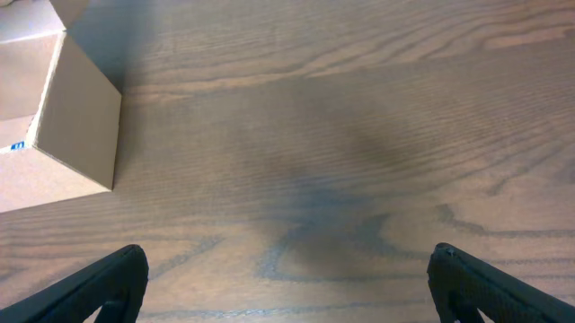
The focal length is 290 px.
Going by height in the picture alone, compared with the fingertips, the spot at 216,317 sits lower.
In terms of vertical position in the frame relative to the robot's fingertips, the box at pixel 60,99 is further up.
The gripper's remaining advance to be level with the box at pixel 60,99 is 7.1 inches.
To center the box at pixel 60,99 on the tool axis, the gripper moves 7.8 inches left and 0.6 inches up.
